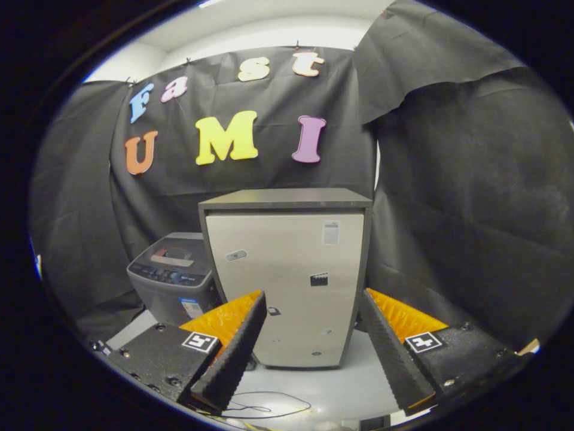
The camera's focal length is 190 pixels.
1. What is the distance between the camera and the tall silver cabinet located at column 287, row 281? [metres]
The camera is 0.450 metres from the tall silver cabinet located at column 287, row 281.
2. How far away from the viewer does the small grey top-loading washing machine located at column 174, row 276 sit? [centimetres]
Maybe 51.2 centimetres.
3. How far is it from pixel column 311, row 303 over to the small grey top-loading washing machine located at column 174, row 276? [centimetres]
It's about 43.4 centimetres.
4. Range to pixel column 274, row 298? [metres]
Its depth is about 0.473 metres.
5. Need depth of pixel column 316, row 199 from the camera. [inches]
The depth is 16.0 inches.
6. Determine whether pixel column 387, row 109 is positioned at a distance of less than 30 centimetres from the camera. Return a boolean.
false
